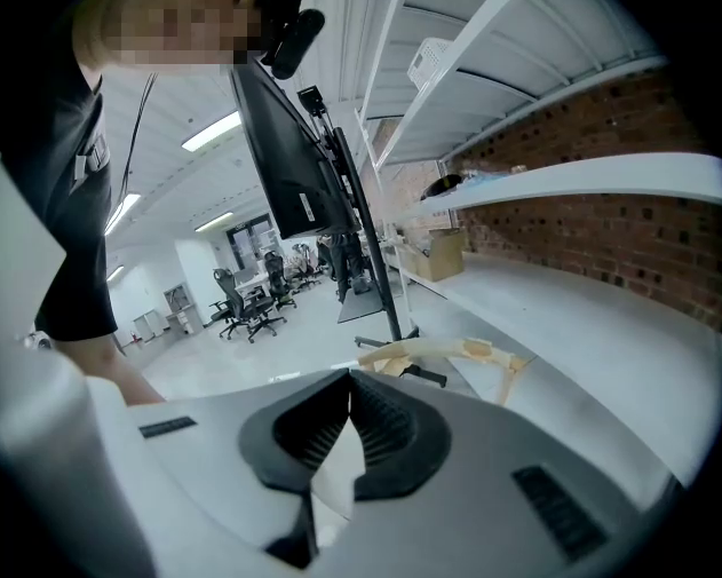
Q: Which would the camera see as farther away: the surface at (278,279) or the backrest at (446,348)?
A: The surface at (278,279) is deeper.
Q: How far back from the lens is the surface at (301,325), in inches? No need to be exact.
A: The surface at (301,325) sits about 91 inches away.
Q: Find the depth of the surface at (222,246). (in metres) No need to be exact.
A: Approximately 4.13 metres.
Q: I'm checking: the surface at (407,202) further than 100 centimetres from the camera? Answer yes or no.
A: yes
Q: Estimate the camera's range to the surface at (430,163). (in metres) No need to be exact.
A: It's roughly 1.45 metres from the lens.
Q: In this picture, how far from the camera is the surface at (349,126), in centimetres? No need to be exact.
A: The surface at (349,126) sits about 232 centimetres away.
